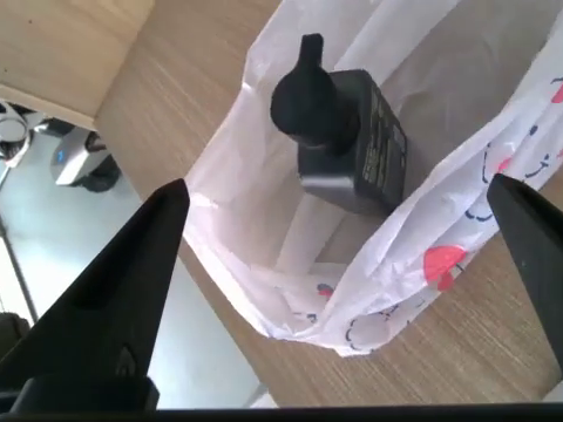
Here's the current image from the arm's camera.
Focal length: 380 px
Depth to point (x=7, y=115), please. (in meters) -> Looks like 1.554 meters.
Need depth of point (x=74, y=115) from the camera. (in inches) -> It's roughly 21.5 inches from the lens.
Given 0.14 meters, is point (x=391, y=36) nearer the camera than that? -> No.
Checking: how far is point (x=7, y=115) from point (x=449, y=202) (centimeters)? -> Around 182.8 centimeters.
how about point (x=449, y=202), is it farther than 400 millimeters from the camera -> No.
